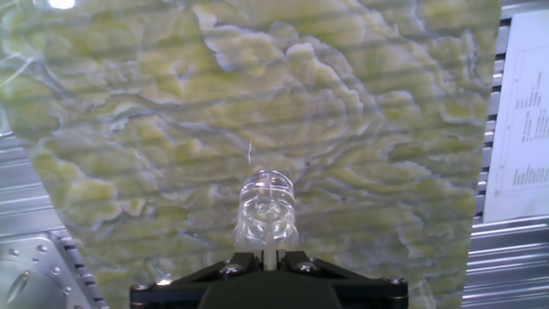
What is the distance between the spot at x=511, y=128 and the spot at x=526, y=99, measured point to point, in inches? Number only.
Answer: 1.6
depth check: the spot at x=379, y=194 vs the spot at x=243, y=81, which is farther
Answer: spot at x=379, y=194
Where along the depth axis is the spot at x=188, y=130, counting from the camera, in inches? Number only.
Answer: 19.6
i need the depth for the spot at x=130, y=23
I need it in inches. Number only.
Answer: 16.9
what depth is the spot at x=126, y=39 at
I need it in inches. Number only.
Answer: 17.3
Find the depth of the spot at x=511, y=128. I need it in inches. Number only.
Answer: 19.8
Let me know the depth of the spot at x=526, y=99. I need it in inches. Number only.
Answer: 18.9
